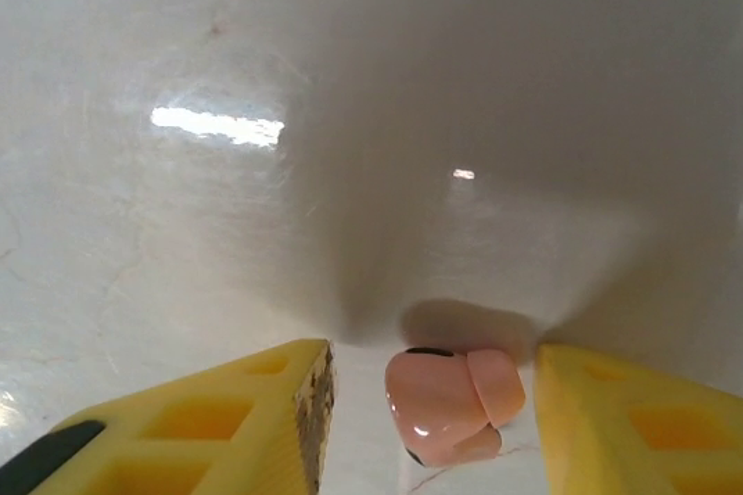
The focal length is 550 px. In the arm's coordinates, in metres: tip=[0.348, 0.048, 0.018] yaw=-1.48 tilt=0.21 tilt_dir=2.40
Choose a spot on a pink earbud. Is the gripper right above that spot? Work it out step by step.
Pink earbud: pixel (449, 400)
Where the gripper would land: (434, 365)
Offset right in the image ≈ 0.003 m
Offset up in the image ≈ 0.004 m
Image right, in the arm's axes = (cos(yaw), sin(yaw)) = (cos(-1.48), sin(-1.48)) = (0.091, -0.996)
Image up, in the arm's axes = (-sin(yaw), cos(yaw)) = (0.996, 0.091)
Move = offset right * image right + offset up * image up = 0.003 * (0.091, -0.996) + 0.004 * (0.996, 0.091) = (0.004, -0.003) m
Goal = tip + move = (0.348, 0.048) + (0.004, -0.003) = (0.352, 0.045) m
Distance to move = sqrt(0.004^2 + (-0.003)^2) = 0.005 m
Lined up (within 0.02 m)? 0.005 < 0.02, so yes
